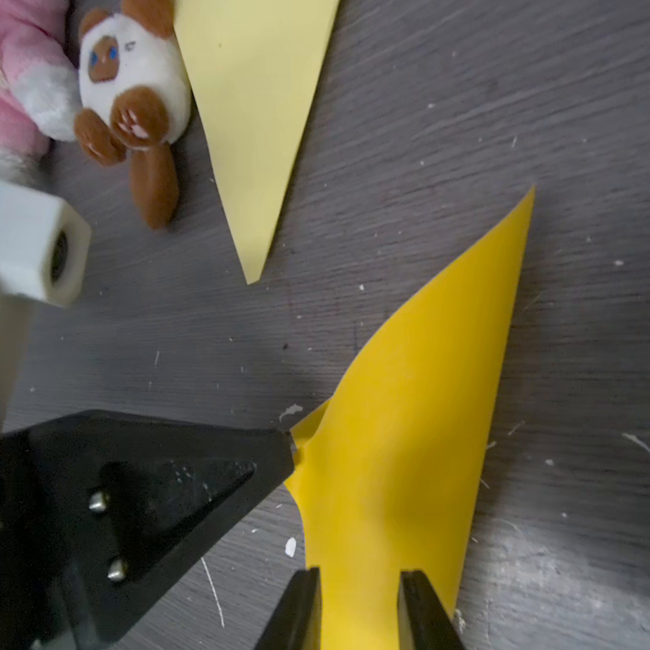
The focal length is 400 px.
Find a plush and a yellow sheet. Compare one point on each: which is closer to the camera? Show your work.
Plush: at (134, 116), depth ≈ 19.8 cm
Yellow sheet: at (389, 457), depth ≈ 12.0 cm
Compare the depths: 12.0 < 19.8
Closer to the camera: yellow sheet
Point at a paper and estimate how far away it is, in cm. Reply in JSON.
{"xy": [253, 44], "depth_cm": 18.5}
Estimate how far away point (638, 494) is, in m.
0.119
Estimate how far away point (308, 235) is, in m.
0.184
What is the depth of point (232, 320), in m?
0.213
